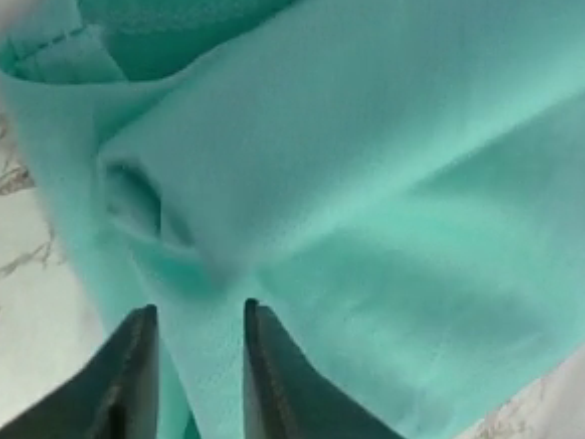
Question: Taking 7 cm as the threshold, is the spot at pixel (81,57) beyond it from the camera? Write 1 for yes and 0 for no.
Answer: 1

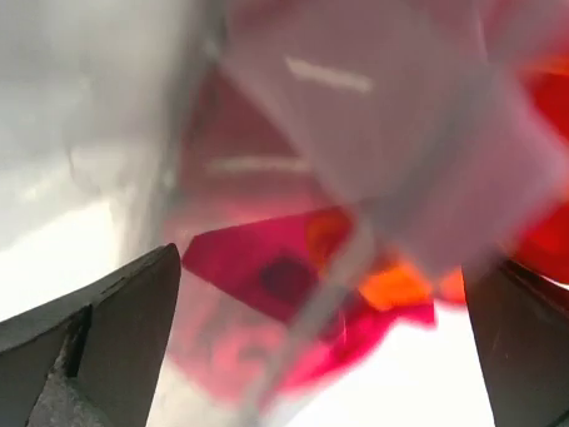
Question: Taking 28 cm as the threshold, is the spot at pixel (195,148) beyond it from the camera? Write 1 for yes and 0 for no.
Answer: 0

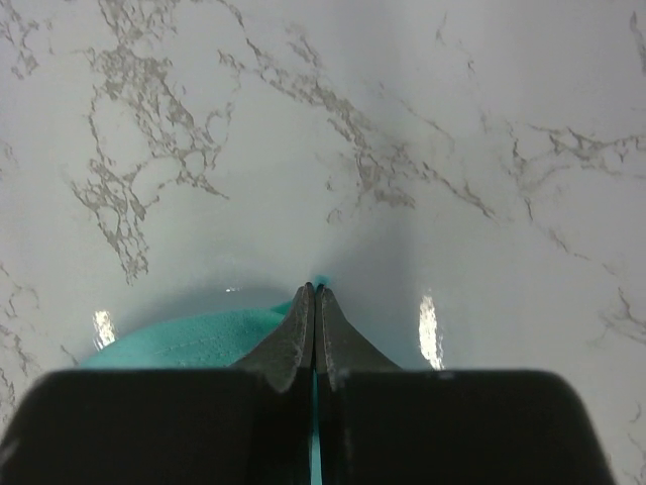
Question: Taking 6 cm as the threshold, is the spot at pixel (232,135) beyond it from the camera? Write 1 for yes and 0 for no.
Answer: 1

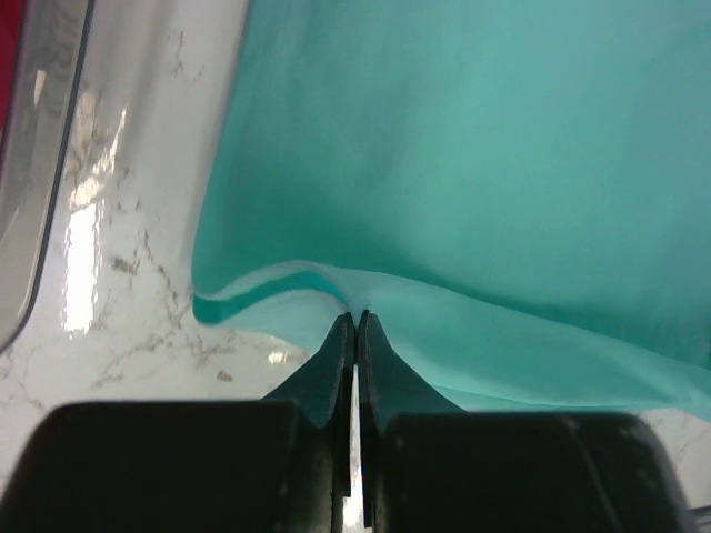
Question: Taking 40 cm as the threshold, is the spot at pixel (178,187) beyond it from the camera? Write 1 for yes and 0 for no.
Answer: 0

